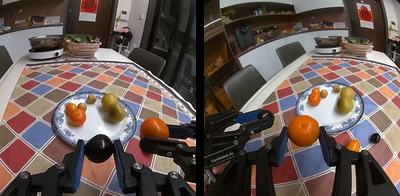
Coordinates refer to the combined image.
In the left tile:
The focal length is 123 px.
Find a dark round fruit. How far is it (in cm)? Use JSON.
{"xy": [99, 151], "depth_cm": 10.8}
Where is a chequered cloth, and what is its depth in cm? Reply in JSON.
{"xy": [36, 88], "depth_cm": 41.3}
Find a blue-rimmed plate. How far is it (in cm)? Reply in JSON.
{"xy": [60, 124], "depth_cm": 28.1}
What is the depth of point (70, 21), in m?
1.766
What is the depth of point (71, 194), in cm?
17.2
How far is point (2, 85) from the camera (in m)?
0.406
